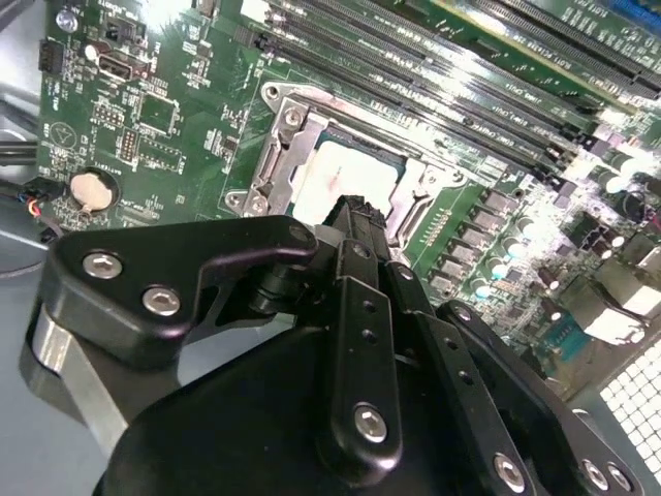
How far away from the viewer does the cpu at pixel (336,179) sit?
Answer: 190 millimetres.
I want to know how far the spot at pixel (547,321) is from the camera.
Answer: 238 millimetres.
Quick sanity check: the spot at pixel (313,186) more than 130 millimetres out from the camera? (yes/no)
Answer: Yes.
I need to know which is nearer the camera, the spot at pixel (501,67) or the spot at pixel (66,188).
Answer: The spot at pixel (501,67).
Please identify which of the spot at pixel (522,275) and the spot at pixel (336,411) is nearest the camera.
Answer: The spot at pixel (336,411).
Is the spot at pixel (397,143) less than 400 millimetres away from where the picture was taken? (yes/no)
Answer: Yes.
